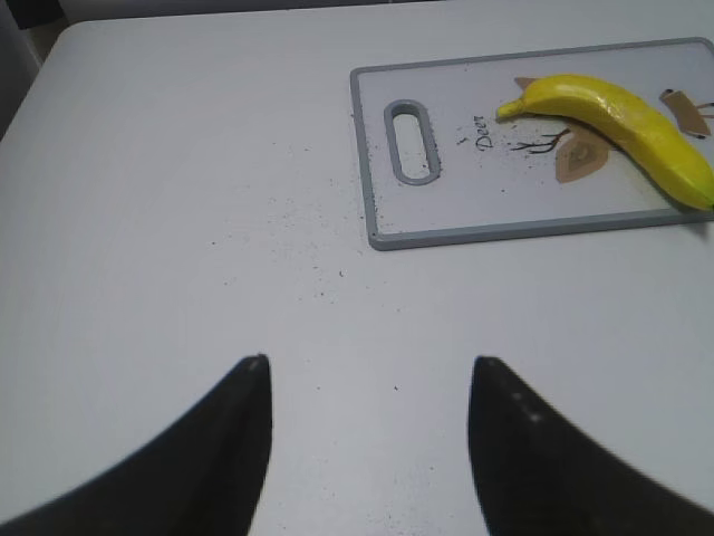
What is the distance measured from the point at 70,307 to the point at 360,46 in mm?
376

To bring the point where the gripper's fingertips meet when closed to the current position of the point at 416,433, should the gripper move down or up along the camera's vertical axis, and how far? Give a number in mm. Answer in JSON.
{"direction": "down", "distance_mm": 79}

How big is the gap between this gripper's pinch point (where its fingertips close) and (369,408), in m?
0.235

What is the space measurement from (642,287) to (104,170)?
1.456 ft

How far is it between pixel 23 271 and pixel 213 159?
0.565ft

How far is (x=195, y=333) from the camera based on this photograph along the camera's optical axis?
38.2 centimetres

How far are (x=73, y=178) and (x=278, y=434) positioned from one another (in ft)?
0.986

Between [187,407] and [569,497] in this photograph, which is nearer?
[569,497]

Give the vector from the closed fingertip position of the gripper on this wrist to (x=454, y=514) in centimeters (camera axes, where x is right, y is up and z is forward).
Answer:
(5.0, -11.4, 18.7)

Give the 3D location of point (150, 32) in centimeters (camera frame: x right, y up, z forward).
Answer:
(-23.2, 24.0, 60.8)

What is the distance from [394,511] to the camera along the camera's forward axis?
310 millimetres

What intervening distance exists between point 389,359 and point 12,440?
0.790ft

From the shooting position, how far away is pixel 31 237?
0.441 metres

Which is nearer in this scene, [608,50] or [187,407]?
[187,407]

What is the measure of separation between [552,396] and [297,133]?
310 mm

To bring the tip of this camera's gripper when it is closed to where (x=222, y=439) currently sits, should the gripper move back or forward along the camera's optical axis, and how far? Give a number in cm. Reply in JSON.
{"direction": "back", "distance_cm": 3.5}

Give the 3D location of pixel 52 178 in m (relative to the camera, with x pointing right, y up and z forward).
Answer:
(-0.267, 0.064, 0.480)

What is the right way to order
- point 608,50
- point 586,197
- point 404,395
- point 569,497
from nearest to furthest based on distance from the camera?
point 569,497 → point 404,395 → point 586,197 → point 608,50

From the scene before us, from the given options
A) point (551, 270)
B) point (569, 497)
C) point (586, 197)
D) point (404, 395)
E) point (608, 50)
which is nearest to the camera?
point (569, 497)

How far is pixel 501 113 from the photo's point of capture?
48.7cm

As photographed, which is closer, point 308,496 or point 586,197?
point 308,496

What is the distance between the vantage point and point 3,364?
374 mm

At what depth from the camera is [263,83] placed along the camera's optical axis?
54.7cm

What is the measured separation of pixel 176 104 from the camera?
0.533 meters

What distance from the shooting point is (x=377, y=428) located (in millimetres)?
338

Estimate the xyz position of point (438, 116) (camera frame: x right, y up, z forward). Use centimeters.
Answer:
(7.2, 12.3, 50.0)

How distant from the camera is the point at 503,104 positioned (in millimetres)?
505
